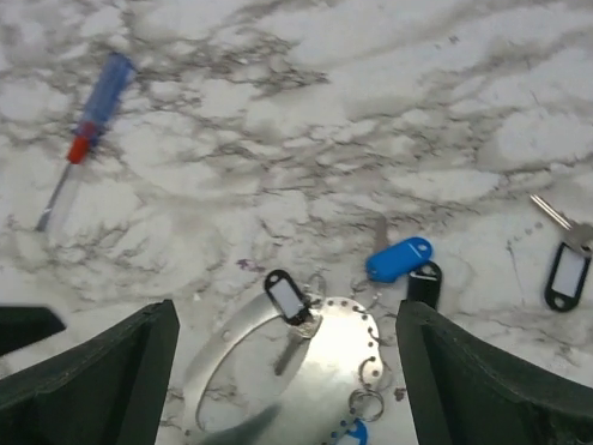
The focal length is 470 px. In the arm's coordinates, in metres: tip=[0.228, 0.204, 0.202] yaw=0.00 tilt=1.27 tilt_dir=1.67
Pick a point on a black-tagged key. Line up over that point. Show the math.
Black-tagged key: pixel (568, 275)
Spot straight below the gripper: (384, 382)
Error right in the image ~ 0.122 m
Error up in the image ~ 0.058 m
Image right, in the arm's axes = (cos(yaw), sin(yaw)) = (cos(0.00), sin(0.00)) = (1.000, 0.000)
Image up, in the arm's axes = (-sin(yaw), cos(yaw)) = (0.000, 1.000)
Move = error right * image right + error up * image up = 0.122 * (1.000, 0.000) + 0.058 * (0.000, 1.000) = (0.122, 0.058) m
Goal = tip + move = (0.228, 0.204) + (0.122, 0.058) = (0.350, 0.262) m
Distance to move = sqrt(0.122**2 + 0.058**2) = 0.135 m
Lined up to begin with (within 0.02 m)? 0.135 >= 0.02, so no
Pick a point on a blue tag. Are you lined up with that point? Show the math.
Blue tag: pixel (403, 257)
Spot straight below the gripper: (384, 382)
Error right in the image ~ 0.022 m
Error up in the image ~ 0.080 m
Image right, in the arm's axes = (cos(yaw), sin(yaw)) = (cos(0.00), sin(0.00)) = (1.000, 0.000)
Image up, in the arm's axes = (-sin(yaw), cos(yaw)) = (0.000, 1.000)
Move = error right * image right + error up * image up = 0.022 * (1.000, 0.000) + 0.080 * (0.000, 1.000) = (0.022, 0.080) m
Goal = tip + move = (0.228, 0.204) + (0.022, 0.080) = (0.250, 0.284) m
Distance to move = sqrt(0.022**2 + 0.080**2) = 0.083 m
Lined up (within 0.02 m)? 0.083 >= 0.02, so no
